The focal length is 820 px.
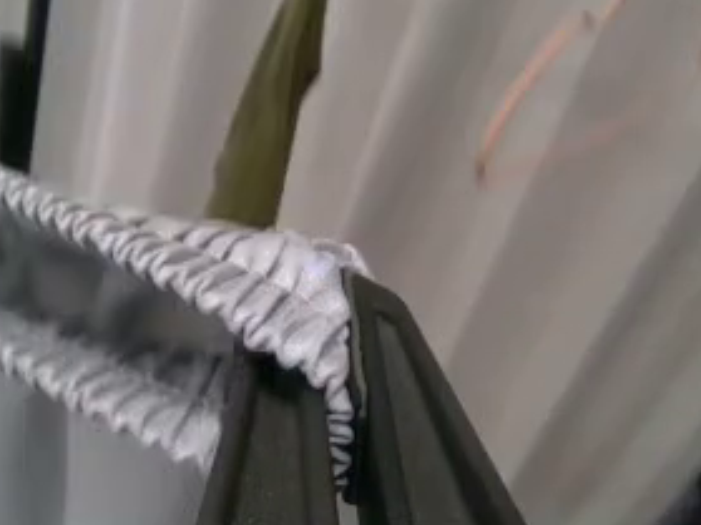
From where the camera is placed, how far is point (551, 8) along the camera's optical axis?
1194 millimetres

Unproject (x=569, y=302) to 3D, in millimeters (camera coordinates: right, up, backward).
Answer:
(333, -64, -1309)

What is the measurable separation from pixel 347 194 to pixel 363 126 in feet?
0.403

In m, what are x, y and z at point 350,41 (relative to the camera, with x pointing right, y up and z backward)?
(-0.005, 0.355, -1.351)

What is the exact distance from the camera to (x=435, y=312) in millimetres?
1416

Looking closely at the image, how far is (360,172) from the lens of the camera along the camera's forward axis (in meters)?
1.415

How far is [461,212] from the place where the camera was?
1.357 meters

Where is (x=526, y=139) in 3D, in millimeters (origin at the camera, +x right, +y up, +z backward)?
(256, 181, -1267)

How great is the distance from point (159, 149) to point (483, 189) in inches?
25.31

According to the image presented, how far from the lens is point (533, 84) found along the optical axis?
1.237 metres

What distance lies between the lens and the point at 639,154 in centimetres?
120.2

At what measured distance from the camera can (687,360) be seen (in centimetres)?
125.0

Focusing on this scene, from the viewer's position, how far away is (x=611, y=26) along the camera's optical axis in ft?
3.830

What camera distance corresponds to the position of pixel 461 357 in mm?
1425

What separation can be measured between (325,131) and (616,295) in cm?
54.1

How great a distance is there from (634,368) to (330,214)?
562 mm

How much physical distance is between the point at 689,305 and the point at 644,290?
0.064 meters

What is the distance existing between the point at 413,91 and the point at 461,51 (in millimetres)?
95

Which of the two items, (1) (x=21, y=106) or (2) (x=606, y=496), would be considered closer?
(1) (x=21, y=106)
